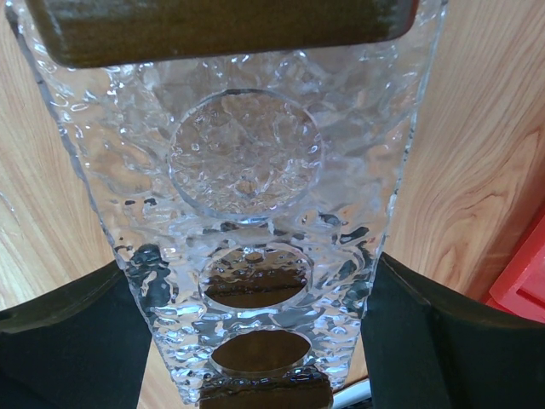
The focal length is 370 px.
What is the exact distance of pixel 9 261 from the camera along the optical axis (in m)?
0.189

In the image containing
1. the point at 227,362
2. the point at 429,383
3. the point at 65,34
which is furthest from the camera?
the point at 227,362

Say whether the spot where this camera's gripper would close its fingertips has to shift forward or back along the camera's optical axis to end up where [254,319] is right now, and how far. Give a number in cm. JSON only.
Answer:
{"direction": "back", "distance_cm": 4.0}

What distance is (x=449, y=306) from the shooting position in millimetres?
80

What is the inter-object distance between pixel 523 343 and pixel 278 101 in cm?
5.2

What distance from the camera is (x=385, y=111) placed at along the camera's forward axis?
7.3cm

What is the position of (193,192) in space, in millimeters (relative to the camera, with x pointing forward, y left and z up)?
(79, 17, 3)

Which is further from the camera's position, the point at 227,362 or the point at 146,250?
the point at 227,362

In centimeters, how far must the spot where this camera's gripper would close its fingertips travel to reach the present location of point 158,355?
17.9

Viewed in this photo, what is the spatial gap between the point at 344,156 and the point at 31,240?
0.177 meters

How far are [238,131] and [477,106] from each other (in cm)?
14.3

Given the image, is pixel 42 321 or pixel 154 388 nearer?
pixel 42 321

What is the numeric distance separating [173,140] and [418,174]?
153mm

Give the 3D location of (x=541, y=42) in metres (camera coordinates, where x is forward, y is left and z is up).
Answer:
(0.152, -0.109, 0.066)

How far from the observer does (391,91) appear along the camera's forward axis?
0.070 meters

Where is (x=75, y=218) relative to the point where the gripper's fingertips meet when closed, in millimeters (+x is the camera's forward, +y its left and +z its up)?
(28, 86, 10)

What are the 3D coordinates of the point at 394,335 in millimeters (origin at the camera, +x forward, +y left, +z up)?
(96, -31, -34)

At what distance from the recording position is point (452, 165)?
19.0cm

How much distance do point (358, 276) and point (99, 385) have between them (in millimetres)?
72

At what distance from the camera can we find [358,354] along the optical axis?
12.61 inches

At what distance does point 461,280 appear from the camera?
0.861ft

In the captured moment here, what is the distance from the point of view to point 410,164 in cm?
18.5

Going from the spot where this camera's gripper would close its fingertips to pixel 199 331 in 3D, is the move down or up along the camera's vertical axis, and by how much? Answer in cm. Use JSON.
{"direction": "down", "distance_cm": 2.2}

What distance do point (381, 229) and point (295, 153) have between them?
0.114 ft

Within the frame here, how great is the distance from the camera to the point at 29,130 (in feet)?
0.473

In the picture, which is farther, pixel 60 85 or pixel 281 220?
pixel 281 220

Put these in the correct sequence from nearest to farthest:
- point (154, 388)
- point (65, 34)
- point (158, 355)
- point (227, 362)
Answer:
point (65, 34) → point (227, 362) → point (158, 355) → point (154, 388)
